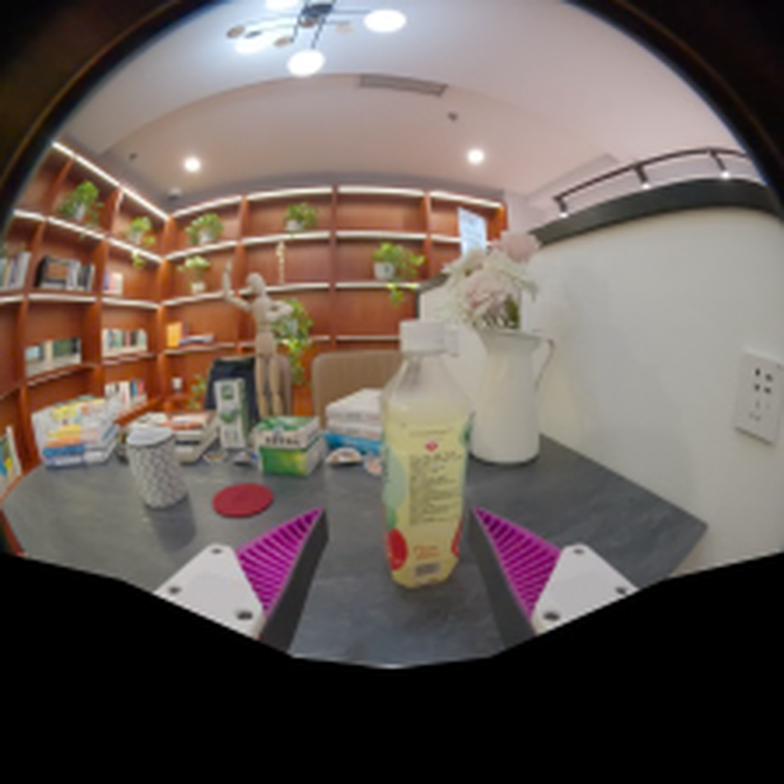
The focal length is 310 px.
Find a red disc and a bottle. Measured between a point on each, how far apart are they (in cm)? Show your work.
Red disc: at (239, 498), depth ≈ 36.4 cm
Bottle: at (425, 418), depth ≈ 18.8 cm
Gap in the image plane ≈ 26.7 cm
Depth gap = 36.4 − 18.8 = 17.6 cm
Straight-line distance = √(gap in the image plane² + depth gap²) = √(26.7² + 17.6²) = 32.0 cm
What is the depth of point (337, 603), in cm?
20.5
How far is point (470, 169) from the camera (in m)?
2.00
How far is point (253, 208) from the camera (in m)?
2.07
